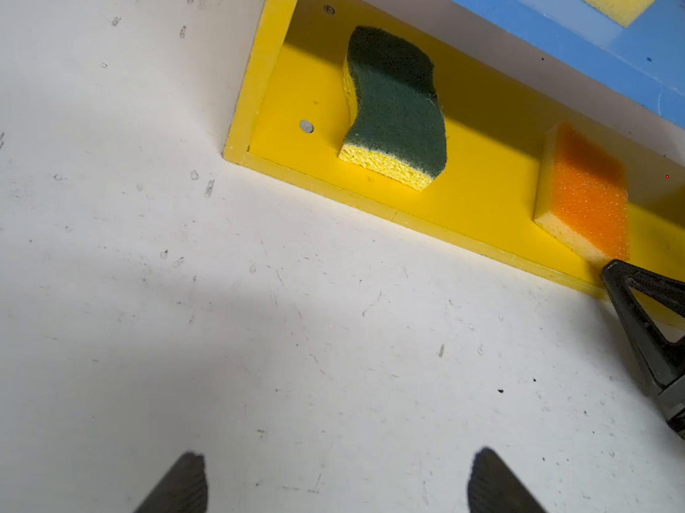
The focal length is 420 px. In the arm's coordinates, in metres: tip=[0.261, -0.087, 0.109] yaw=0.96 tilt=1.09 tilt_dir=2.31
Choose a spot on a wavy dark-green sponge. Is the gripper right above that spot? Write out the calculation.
Wavy dark-green sponge: pixel (393, 105)
Going straight down, the gripper lands at: (233, 498)
Error right in the picture ≈ 0.069 m
Error up in the picture ≈ 0.205 m
Picture right, in the arm's axes = (cos(yaw), sin(yaw)) = (cos(0.96), sin(0.96)) = (0.574, 0.819)
Picture up, in the arm's axes = (-sin(yaw), cos(yaw)) = (-0.819, 0.574)
Move = error right * picture right + error up * picture up = 0.069 * (0.574, 0.819) + 0.205 * (-0.819, 0.574) = (-0.128, 0.174) m
Target = tip + move = (0.261, -0.087) + (-0.128, 0.174) = (0.133, 0.087) m
Length of the move = sqrt((-0.128)^2 + 0.174^2) = 0.216 m
Lined up (within 0.02 m)? 0.216 >= 0.02, so no
